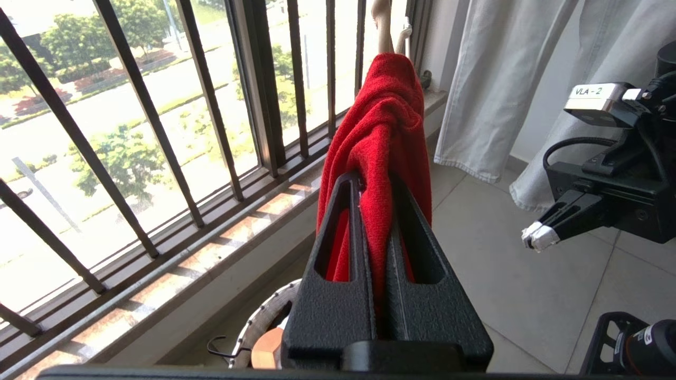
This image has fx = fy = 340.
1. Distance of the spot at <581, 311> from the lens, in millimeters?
1111 millimeters.
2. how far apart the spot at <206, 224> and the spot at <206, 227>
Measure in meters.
0.010 meters.
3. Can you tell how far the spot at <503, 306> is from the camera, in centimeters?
113.0 centimeters.
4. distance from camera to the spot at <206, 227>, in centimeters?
93.3 centimeters.
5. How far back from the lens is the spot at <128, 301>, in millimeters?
836 millimeters.
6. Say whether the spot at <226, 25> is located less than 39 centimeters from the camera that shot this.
No.
